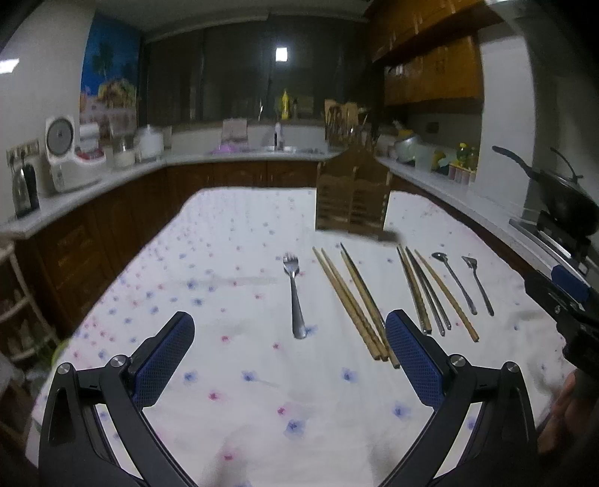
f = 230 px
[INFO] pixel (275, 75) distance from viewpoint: 1.670 m
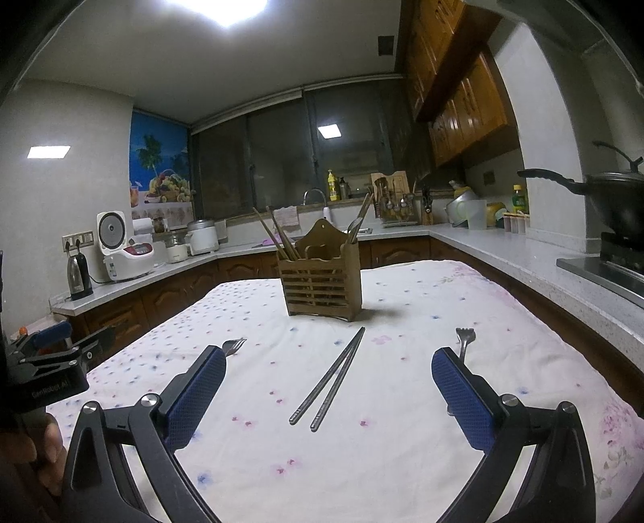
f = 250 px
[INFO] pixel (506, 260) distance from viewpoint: 0.482 m
